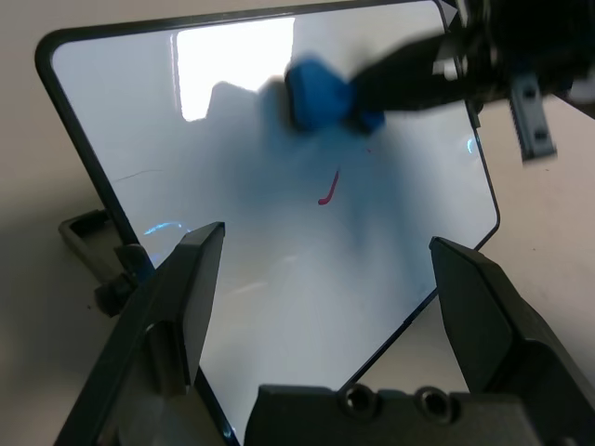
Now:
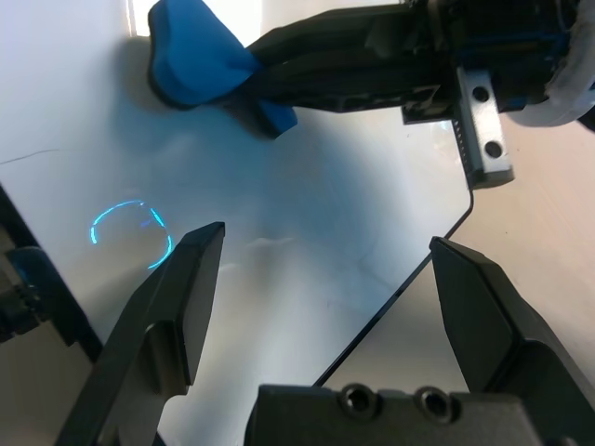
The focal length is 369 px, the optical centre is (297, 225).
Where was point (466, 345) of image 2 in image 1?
on the gripper
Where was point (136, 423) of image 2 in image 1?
on the gripper
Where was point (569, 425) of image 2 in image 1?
on the gripper
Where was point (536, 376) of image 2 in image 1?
on the gripper
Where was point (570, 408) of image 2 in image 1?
on the gripper
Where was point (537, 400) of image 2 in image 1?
on the gripper
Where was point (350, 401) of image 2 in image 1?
on the gripper
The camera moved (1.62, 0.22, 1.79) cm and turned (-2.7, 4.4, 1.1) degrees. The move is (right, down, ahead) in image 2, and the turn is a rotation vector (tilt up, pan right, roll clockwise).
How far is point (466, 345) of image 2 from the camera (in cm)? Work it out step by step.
In image 1: it moves with the camera, so can't triangulate
Depth ≈ 10.0 cm
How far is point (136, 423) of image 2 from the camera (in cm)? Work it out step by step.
In image 1: it moves with the camera, so can't triangulate
Depth ≈ 7.0 cm
